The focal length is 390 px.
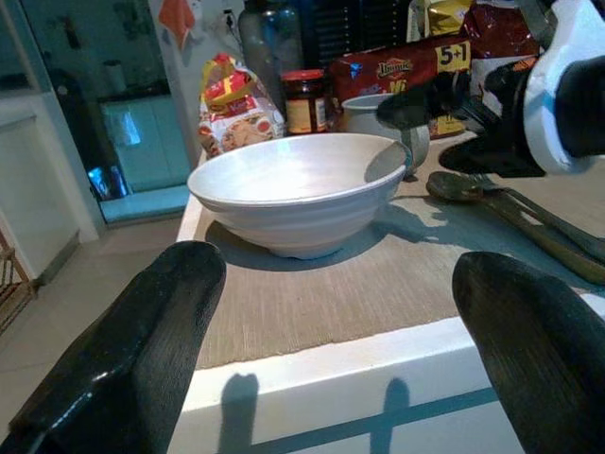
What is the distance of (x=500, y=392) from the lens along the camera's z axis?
0.268 feet

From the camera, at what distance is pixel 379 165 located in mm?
307

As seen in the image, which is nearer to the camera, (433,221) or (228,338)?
(228,338)

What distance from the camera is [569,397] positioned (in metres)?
0.061

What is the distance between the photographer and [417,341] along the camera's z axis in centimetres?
19.3

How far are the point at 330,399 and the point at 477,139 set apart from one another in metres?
0.165

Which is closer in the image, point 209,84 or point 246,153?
point 246,153

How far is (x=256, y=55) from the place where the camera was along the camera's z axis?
557 millimetres

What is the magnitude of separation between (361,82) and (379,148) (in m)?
0.225

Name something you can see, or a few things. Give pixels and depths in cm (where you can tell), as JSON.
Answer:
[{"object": "spoon", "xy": [462, 187], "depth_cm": 34.8}, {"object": "bowl", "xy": [294, 194]}]

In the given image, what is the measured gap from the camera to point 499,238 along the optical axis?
0.914 ft

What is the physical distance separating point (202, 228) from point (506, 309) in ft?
0.985

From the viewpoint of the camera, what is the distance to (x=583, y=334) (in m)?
0.062

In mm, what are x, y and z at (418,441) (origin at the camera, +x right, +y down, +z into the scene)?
(71, 135, 241)

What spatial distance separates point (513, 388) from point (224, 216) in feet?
0.634

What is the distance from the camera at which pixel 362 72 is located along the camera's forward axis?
1.634 ft

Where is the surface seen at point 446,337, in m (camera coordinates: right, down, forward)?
(0.071, 0.056, 0.194)

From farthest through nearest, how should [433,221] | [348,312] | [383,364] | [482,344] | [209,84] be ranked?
[209,84]
[433,221]
[348,312]
[383,364]
[482,344]
